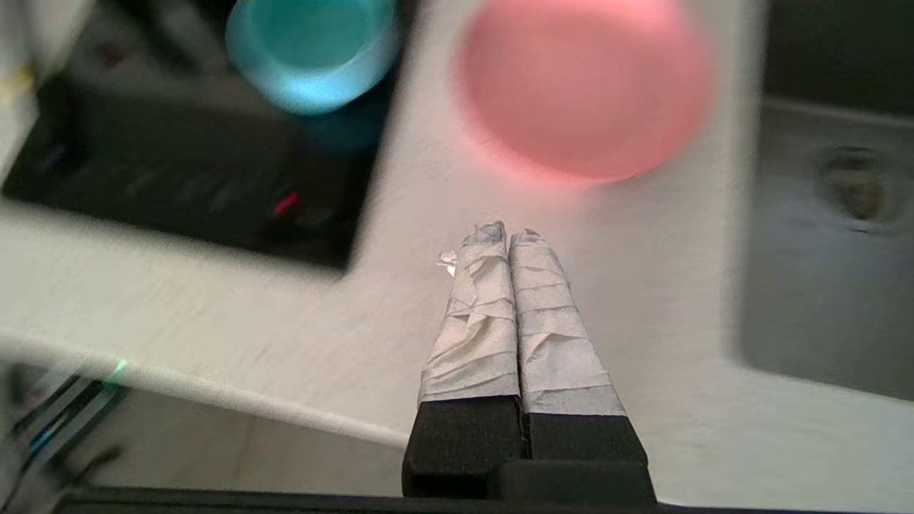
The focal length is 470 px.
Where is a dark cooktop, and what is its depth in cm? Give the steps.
Position in the image: (163, 150)
Endpoints: (40, 87), (372, 174)
Apparent size = sqrt((372 - 40)^2 + (174 - 87)^2) = 343 px
Physical size ≈ 29.2 cm
Distance from the camera = focal length * physical size / apparent size = 470 * 29.2 / 343 = 40.0 cm
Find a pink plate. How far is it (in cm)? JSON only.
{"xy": [585, 70], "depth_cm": 40.8}
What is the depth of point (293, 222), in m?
0.357
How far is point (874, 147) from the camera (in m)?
0.384
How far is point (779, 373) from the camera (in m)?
0.331
